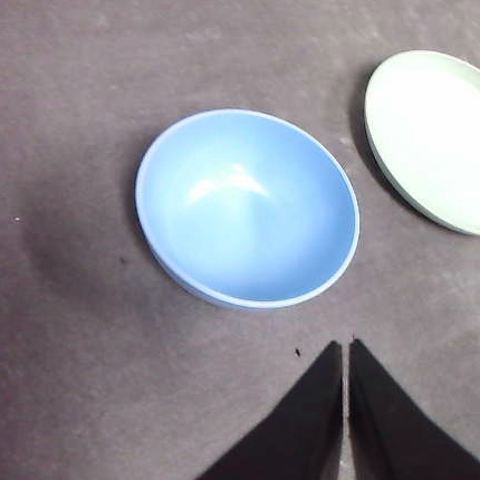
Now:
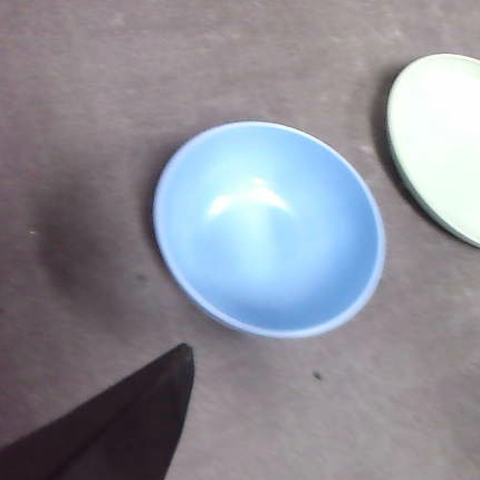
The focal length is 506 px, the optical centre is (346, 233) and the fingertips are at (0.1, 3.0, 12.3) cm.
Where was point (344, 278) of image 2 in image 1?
[322, 257]
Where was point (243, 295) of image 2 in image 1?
[225, 272]
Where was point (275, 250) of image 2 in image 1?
[255, 233]
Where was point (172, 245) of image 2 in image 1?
[154, 224]
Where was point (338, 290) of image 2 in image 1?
[316, 267]
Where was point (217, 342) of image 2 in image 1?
[198, 321]
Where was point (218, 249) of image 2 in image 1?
[200, 231]
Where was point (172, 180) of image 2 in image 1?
[153, 162]
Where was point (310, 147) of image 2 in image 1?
[288, 134]
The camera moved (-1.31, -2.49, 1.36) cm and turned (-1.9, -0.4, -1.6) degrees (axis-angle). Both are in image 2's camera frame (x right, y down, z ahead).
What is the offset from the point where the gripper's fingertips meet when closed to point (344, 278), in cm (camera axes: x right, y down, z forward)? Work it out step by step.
Same point in image 1: (322, 257)
Lens distortion: small
Without the rotation = (322, 257) rotated by (1.9, 0.4, 1.6) degrees = (325, 240)
Parallax in y = 240 − 278 = -38 px
Pixels from centre = 240 − 233 = 7 px
Depth = (focal length × move down − pixels from centre × move ahead) / parallax = (506 × (-2.49) − 7 × 1.36) / (-38) = (-1259.94 − 9.52) / (-38) = -1269.46 / (-38) = 33.4 cm
Right of the camera = (x − centre x) × depth / focal length = (344 − 346) × 33.4 / 506 = -0.1 cm
Down from the camera = (y − centre y) × depth / focal length = (278 − 233) × 33.4 / 506 = 3.0 cm
From the fingertips = (right, down, depth) − fingertips = (-0.1, 3.0, 33.4) − (0.1, 3.0, 12.3) = (-0.2, 0.0, 21.1) cm
Between the fingers? no
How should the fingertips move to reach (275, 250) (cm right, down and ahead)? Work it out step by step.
Same point in image 1: (255, 233)
Lens distortion: small
Without the rotation = (255, 233) rotated by (1.9, 0.4, 1.6) degrees = (259, 214)
Parallax in y = 214 − 250 = -36 px
Pixels from centre = 214 − 233 = -19 px
Depth = (focal length × move down − pixels from centre × move ahead) / parallax = (506 × (-2.49) − (-19) × 1.36) / (-36) = (-1259.94 − (-25.84)) / (-36) = -1234.1 / (-36) = 34.3 cm
Right of the camera = (x − centre x) × depth / focal length = (275 − 346) × 34.3 / 506 = -4.8 cm
Down from the camera = (y − centre y) × depth / focal length = (250 − 233) × 34.3 / 506 = 1.2 cm
From the fingertips = (right, down, depth) − fingertips = (-4.8, 1.2, 34.3) − (0.1, 3.0, 12.3) = (-4.9, -1.8, 22.0) cm
Between the fingers? no
